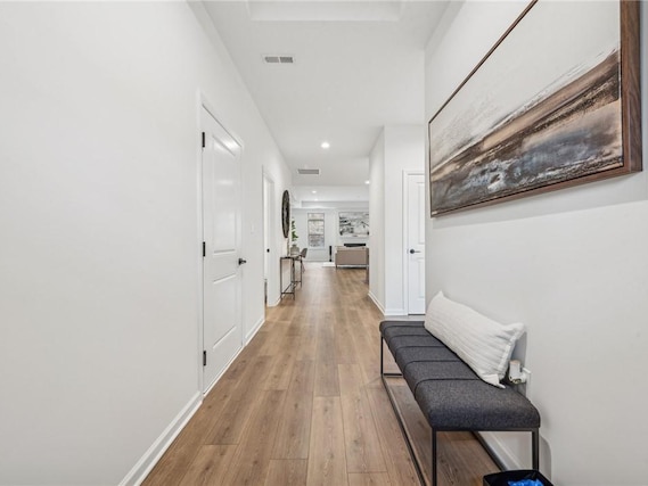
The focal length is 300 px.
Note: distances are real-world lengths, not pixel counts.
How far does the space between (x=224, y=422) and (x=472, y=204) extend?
1.93 meters

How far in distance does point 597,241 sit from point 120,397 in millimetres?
1850

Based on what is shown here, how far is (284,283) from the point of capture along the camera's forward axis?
19.7 feet

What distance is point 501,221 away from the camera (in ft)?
4.78

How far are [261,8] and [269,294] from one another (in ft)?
12.0

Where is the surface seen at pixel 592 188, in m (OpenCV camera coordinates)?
(0.86, -0.17, 0.97)

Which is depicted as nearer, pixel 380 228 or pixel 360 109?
pixel 360 109

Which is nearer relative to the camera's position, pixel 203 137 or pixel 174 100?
pixel 174 100

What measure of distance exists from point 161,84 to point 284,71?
1.58 metres

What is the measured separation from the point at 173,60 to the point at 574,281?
218 centimetres

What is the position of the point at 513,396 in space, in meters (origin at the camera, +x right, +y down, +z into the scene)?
(0.77, 0.63, 1.23)

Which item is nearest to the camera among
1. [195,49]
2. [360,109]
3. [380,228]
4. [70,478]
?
[70,478]

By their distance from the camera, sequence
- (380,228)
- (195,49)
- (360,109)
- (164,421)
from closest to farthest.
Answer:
(164,421) < (195,49) < (360,109) < (380,228)

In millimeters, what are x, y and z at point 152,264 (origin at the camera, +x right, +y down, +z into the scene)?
(-850, 107, 1492)

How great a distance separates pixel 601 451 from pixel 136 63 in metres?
2.32

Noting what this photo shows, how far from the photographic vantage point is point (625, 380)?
871 mm

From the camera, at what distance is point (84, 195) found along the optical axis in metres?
1.07

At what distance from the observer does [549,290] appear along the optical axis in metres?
1.15

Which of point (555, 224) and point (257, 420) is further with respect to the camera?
point (257, 420)

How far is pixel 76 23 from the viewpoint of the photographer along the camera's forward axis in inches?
41.5

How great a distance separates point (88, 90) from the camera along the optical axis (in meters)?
1.10

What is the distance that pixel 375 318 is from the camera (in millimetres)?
4145

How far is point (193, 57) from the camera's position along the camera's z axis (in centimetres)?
195
